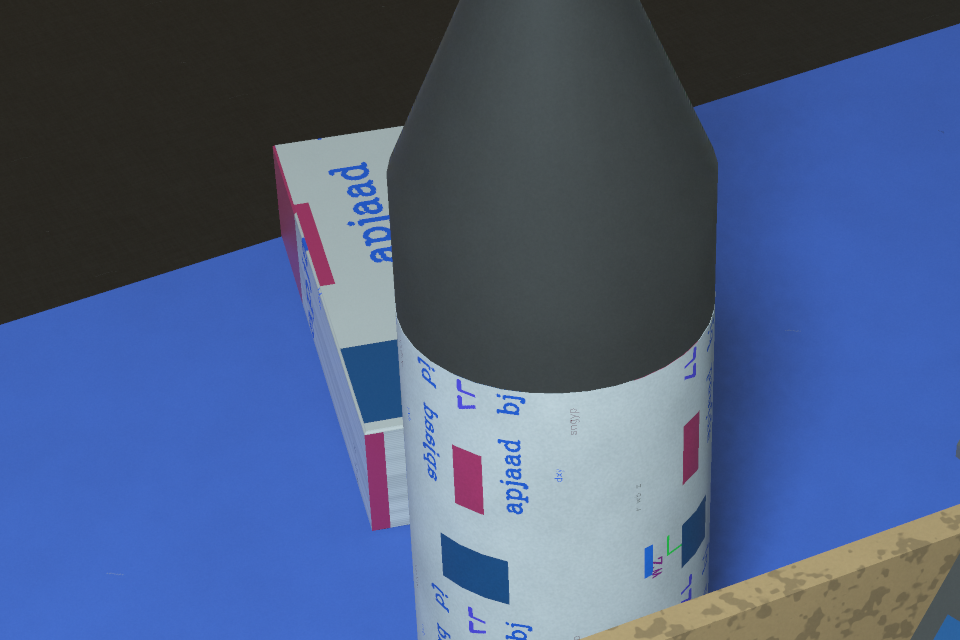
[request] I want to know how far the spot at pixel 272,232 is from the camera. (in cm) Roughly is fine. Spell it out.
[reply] two hundred eleven centimetres
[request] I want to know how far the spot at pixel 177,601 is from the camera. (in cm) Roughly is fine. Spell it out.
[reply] seventy-three centimetres
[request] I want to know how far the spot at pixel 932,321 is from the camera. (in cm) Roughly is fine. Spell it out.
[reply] eighty-three centimetres
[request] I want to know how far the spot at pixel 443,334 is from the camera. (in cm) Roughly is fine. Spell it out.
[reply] fifty-six centimetres
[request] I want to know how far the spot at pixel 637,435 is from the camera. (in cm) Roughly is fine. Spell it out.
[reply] fifty-seven centimetres
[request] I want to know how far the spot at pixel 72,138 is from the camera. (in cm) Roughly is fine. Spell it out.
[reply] two hundred twenty-five centimetres
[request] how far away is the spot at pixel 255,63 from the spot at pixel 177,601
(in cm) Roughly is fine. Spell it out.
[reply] one hundred sixty-six centimetres
